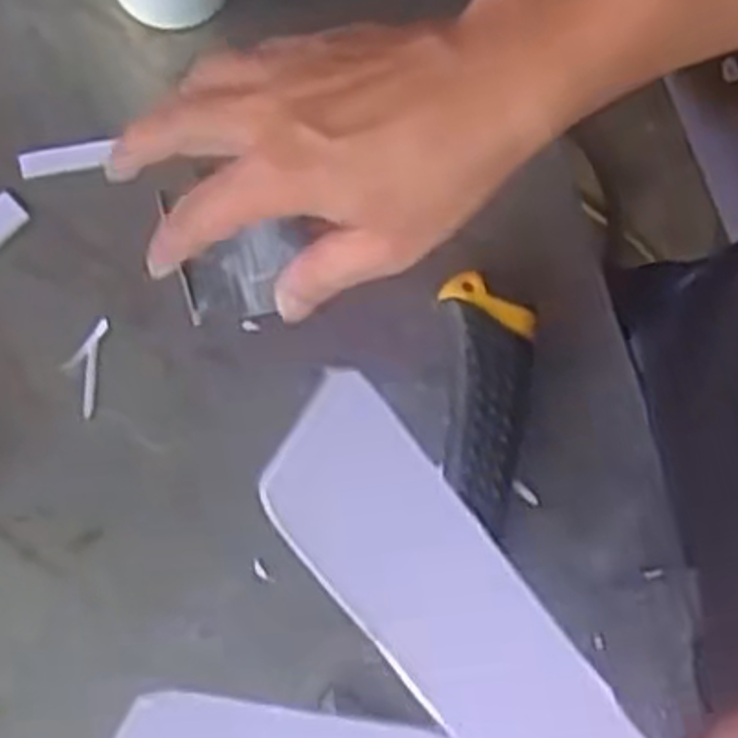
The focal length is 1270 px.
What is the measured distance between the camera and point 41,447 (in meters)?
0.554

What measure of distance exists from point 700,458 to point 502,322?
112 mm

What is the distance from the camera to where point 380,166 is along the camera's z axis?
426 mm

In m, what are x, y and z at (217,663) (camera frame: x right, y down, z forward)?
(-0.064, 0.123, 0.540)

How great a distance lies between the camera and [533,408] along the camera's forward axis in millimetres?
566

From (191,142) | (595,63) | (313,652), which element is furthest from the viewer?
(313,652)

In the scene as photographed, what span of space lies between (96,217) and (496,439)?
8.14 inches

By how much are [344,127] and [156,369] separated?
0.183 meters

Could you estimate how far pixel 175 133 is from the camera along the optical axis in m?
0.462

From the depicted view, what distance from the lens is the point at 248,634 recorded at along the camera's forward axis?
1.780 feet

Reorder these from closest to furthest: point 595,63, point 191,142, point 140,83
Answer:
1. point 595,63
2. point 191,142
3. point 140,83

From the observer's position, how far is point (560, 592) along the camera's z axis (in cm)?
55.4

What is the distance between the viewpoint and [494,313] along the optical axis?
0.564 m

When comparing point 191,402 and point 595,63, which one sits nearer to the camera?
point 595,63

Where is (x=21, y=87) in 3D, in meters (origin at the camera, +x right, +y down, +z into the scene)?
(-0.165, -0.133, 0.585)

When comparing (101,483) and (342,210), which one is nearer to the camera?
(342,210)

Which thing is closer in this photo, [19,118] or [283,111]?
[283,111]

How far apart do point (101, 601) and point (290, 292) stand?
162mm

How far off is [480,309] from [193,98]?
167mm

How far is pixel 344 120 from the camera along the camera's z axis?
427 mm

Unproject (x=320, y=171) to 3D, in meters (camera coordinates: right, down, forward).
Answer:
(-0.017, -0.067, 0.429)

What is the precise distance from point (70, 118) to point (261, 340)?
0.140m

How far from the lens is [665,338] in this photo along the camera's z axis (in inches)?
21.78
